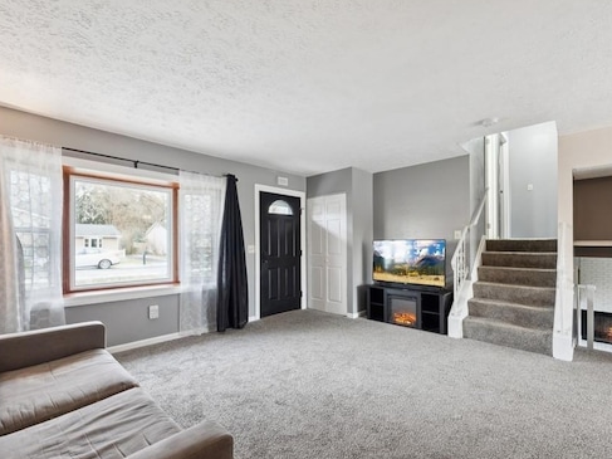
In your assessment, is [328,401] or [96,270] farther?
[96,270]

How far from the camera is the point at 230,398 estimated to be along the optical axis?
2289mm

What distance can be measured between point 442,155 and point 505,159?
1.99m

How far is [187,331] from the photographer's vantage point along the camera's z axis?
12.5ft

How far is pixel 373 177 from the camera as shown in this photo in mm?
5343

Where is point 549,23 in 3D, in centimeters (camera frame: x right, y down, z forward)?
(134, -112, 168)

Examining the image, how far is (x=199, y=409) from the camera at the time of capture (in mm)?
2144

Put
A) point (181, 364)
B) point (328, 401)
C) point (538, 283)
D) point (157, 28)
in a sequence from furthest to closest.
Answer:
point (538, 283), point (181, 364), point (328, 401), point (157, 28)

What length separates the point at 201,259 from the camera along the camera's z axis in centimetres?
398

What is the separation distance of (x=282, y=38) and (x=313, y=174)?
3.51 meters

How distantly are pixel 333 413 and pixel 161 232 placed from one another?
3023 mm

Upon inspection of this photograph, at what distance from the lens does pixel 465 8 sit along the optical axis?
5.20 ft

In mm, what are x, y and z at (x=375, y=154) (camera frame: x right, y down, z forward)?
(949, -1021, 4198)

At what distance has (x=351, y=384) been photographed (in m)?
2.48

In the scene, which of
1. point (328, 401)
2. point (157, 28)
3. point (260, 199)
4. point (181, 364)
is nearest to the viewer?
point (157, 28)

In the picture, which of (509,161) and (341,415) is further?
(509,161)

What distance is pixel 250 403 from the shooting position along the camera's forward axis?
7.28 feet

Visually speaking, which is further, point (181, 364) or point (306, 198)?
point (306, 198)

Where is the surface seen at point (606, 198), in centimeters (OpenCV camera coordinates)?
(398, -41, 400)

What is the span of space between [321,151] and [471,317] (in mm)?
2812

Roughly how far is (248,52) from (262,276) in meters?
3.33

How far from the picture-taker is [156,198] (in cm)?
390

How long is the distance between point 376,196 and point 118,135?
3.80 meters
